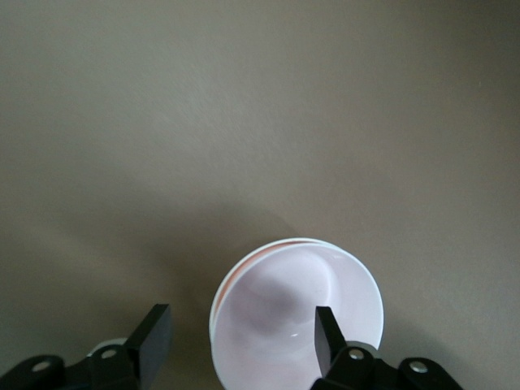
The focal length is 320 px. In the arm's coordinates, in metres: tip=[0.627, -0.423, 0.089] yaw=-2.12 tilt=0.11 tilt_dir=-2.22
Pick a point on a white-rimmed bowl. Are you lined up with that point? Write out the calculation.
White-rimmed bowl: pixel (218, 302)
Where the gripper would land: (239, 282)
Error right in the image ≈ -0.014 m
Error up in the image ≈ -0.016 m
Image right, in the arm's axes = (cos(yaw), sin(yaw)) = (cos(-2.12), sin(-2.12)) = (-0.522, -0.853)
Image up, in the arm's axes = (-sin(yaw), cos(yaw)) = (0.853, -0.522)
Move = error right × image right + error up × image up = -0.014 × (-0.522, -0.853) + (-0.016) × (0.853, -0.522) = (-0.006, 0.020) m
Target = tip + move = (0.627, -0.423) + (-0.006, 0.020) = (0.621, -0.403) m
Distance to move = √((-0.006)² + 0.020²) = 0.021 m
Lined up (within 0.02 m)? 0.021 ≥ 0.02, so no
